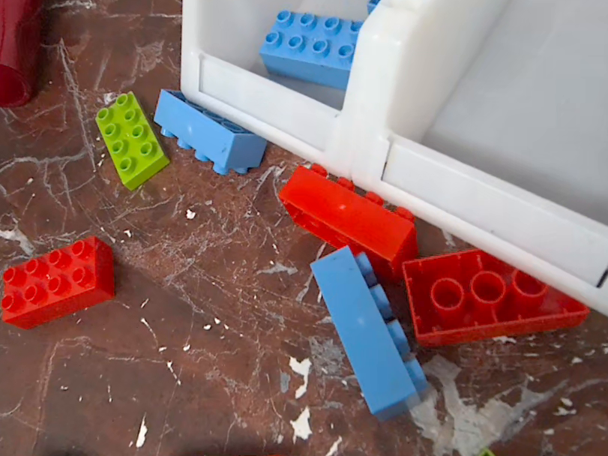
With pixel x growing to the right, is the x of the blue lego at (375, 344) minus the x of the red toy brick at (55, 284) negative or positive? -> positive
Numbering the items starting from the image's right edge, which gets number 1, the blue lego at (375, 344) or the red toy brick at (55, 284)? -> the blue lego
